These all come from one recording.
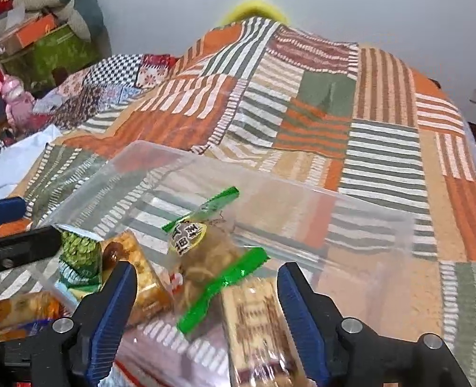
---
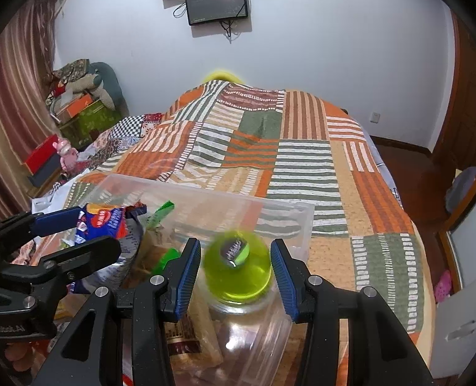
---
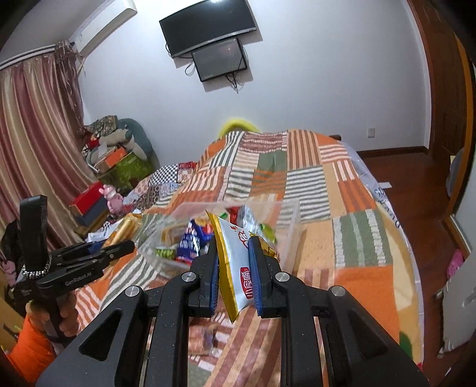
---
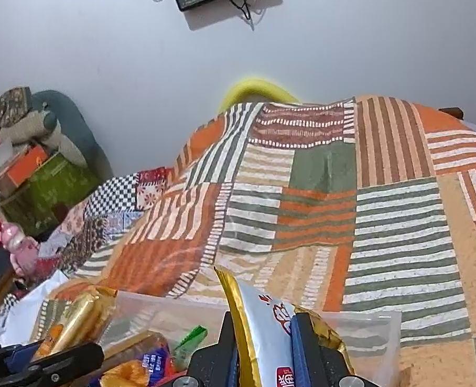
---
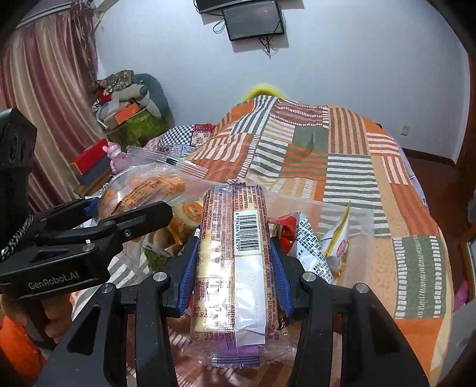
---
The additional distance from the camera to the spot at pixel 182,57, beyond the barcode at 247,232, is 106.5 cm.
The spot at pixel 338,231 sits 14.3 cm from the camera.
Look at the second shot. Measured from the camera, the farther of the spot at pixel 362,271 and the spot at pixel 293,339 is the spot at pixel 362,271.
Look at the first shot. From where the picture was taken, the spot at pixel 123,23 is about 137.7 cm away.
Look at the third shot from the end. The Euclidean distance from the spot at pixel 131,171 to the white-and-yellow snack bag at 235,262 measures 173.2 cm.
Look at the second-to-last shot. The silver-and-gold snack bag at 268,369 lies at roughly 8.5 cm from the camera.
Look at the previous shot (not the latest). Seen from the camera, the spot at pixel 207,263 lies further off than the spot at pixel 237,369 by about 35.9 cm.
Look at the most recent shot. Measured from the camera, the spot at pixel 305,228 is 13.0 cm away.
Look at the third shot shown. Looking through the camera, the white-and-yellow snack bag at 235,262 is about 9.4 cm away.
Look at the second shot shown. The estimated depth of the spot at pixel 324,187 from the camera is 30.0 cm.
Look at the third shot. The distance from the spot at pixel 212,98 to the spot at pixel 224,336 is 158.7 cm.
